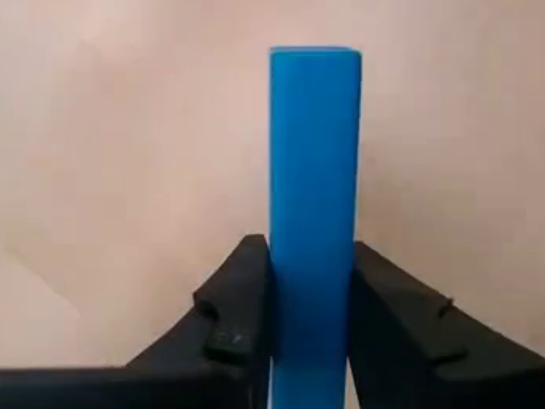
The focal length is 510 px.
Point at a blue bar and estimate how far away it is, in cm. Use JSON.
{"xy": [313, 231], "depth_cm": 8.7}
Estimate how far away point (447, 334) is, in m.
0.065
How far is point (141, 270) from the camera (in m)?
0.198
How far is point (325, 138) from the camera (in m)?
0.084
